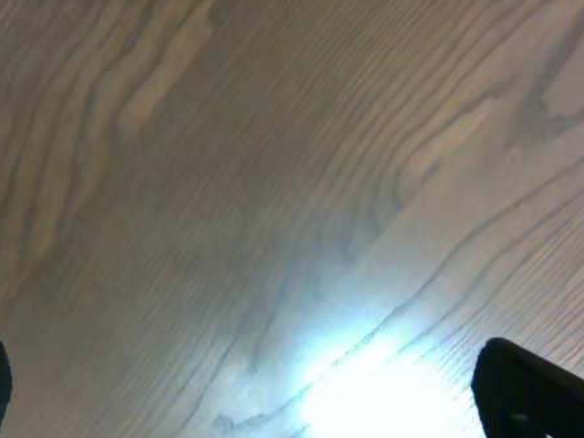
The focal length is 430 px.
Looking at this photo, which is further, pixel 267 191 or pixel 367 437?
pixel 367 437

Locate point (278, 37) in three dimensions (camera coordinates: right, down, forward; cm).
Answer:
(-1.0, -12.3, 29.0)

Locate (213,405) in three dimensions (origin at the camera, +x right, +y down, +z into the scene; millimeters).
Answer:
(-61, 145, 325)

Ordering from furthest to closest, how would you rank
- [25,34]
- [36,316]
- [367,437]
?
[367,437] → [36,316] → [25,34]

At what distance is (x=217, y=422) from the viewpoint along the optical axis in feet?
1.073

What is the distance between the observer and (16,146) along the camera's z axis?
0.286m

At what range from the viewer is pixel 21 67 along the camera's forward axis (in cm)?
27.9

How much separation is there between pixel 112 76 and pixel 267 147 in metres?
0.119

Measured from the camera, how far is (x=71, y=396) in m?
0.315

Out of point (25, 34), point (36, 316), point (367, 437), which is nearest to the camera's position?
point (25, 34)

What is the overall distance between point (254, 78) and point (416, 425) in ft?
0.942

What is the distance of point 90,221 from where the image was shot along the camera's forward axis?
0.975 feet

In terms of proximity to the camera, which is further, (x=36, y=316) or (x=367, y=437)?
(x=367, y=437)

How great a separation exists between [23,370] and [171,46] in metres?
0.269

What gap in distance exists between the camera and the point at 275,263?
31.2 centimetres

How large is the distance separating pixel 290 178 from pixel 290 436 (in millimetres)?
201

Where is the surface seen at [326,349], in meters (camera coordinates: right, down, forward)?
(0.025, 0.098, 0.325)

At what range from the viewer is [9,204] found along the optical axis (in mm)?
291

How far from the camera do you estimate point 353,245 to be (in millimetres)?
315

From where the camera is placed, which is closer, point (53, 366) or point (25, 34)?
point (25, 34)

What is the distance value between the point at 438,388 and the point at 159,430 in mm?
218

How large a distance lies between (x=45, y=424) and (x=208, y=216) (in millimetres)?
214

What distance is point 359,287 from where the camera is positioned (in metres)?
0.320
